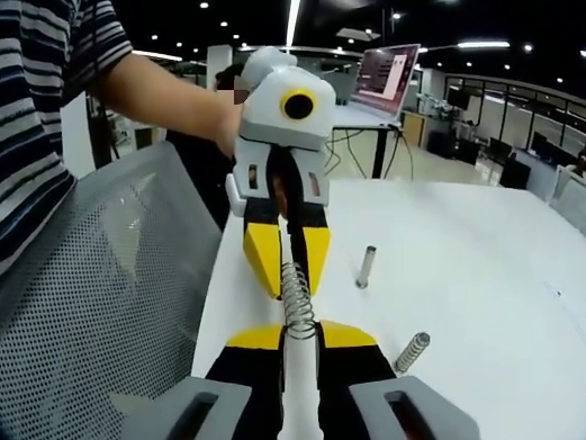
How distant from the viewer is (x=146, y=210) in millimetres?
245

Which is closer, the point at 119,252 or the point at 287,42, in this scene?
the point at 119,252

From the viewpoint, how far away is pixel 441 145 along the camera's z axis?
4379 millimetres

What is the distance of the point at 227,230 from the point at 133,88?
0.882ft

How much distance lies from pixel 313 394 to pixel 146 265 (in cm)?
21.2

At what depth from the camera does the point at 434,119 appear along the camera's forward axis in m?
4.250

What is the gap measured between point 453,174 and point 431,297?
4.291m

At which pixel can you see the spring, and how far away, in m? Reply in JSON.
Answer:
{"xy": [299, 297], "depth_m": 0.134}

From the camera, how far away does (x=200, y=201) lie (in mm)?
355

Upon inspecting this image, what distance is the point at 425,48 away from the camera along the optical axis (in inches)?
154.89

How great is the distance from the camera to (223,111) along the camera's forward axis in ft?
0.801

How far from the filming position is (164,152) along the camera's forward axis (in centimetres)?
28.7

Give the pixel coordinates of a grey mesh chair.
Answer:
(92, 293)

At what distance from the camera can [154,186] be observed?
10.41 inches

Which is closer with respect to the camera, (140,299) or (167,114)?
(140,299)

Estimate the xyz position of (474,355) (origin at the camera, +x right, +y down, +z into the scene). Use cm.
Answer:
(20.3, 15.1, 17.5)

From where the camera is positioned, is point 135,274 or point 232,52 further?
point 232,52

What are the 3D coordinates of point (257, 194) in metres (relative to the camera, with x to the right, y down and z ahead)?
(-0.026, -0.019, 0.169)

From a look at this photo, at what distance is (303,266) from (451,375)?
200 millimetres
